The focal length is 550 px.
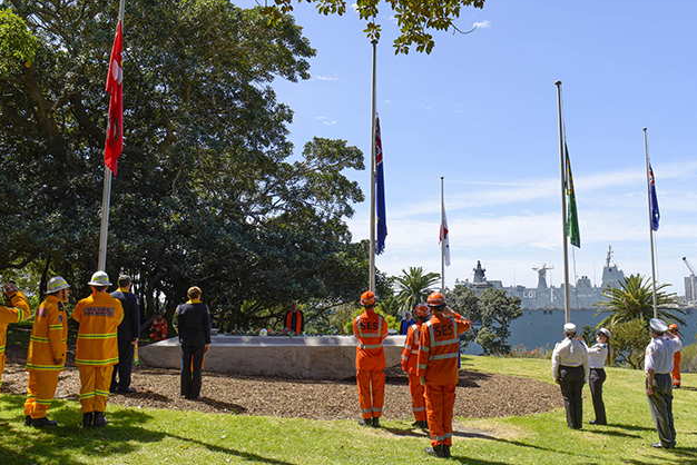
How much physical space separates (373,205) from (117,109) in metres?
6.17

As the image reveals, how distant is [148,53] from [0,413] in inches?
557

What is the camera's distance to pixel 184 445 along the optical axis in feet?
21.6

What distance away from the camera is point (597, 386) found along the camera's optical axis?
9513 mm

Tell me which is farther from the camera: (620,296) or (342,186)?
(620,296)

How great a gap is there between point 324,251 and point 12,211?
10.3m

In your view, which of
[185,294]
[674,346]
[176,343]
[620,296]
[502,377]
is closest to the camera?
[674,346]

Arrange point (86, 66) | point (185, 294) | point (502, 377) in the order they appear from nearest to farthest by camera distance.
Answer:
point (502, 377)
point (86, 66)
point (185, 294)

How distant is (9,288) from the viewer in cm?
752

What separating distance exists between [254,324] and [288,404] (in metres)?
16.8

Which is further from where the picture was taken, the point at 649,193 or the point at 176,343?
the point at 649,193

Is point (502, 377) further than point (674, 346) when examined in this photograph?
Yes

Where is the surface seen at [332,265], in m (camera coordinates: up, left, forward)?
(-1.25, 0.60, 21.00)

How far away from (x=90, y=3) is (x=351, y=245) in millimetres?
12664

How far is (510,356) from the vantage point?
89.2ft

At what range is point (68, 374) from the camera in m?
11.0

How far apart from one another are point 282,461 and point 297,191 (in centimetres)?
1763

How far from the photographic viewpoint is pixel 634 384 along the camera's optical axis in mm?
15966

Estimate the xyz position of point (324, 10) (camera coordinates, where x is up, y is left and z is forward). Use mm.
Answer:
(3063, 326, 7493)

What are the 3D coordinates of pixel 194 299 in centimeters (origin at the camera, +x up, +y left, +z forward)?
(-116, 267, 968)

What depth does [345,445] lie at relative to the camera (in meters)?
7.06

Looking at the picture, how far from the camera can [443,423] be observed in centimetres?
675

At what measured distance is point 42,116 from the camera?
18935 mm
